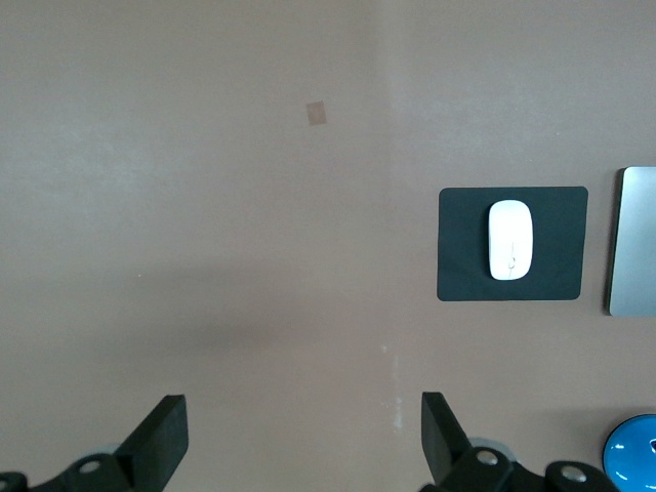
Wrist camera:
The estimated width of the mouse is 0.060 m.
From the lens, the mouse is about 0.542 m away.
